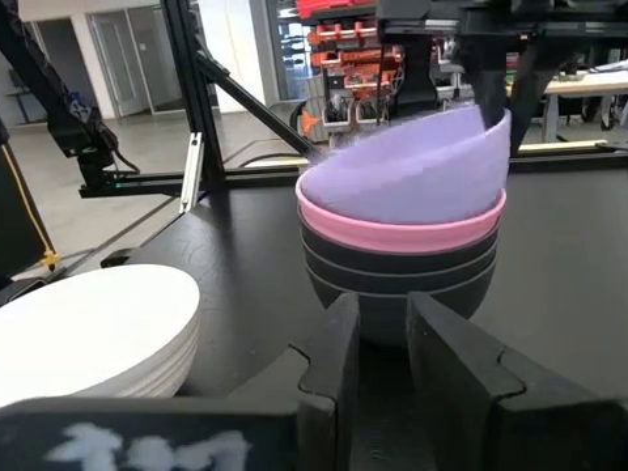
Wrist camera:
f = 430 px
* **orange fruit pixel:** Not in frame
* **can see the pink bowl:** Yes
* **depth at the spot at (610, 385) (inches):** 10.4
